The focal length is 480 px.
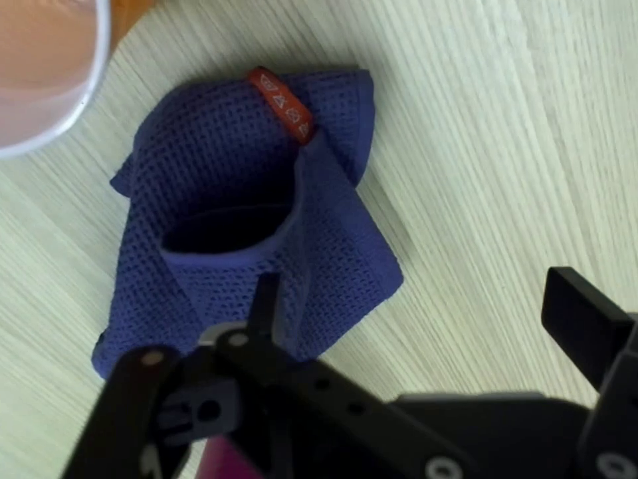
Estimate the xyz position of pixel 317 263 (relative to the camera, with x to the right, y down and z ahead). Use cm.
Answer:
(-0.1, 1.3, 26.2)

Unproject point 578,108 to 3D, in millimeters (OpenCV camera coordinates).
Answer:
(137, -69, 253)

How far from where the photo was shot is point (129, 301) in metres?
0.242

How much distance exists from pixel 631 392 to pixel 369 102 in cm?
17.1

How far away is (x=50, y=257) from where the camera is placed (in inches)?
12.02

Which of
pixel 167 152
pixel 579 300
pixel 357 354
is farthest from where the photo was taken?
pixel 357 354

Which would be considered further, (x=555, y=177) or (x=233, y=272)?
(x=555, y=177)

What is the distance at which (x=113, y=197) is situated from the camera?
0.926ft

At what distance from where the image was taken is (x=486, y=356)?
0.354m

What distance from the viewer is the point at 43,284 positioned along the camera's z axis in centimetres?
31.7

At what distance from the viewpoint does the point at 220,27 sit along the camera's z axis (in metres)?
0.231

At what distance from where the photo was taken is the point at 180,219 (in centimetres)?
23.2

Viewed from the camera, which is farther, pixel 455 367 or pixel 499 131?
pixel 455 367

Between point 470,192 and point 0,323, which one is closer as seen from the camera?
point 470,192

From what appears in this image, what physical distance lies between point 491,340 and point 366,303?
11.7 centimetres

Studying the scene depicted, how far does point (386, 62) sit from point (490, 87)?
0.183ft

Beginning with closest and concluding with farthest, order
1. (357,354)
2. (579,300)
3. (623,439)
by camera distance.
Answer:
(623,439), (579,300), (357,354)

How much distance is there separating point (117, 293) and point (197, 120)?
0.095 meters

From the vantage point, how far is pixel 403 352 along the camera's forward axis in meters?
0.352

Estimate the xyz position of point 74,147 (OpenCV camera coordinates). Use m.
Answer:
(-0.133, -0.050, 0.265)

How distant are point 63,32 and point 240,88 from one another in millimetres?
76

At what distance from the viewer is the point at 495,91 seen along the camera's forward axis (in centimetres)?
24.8

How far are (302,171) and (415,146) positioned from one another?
0.246 ft
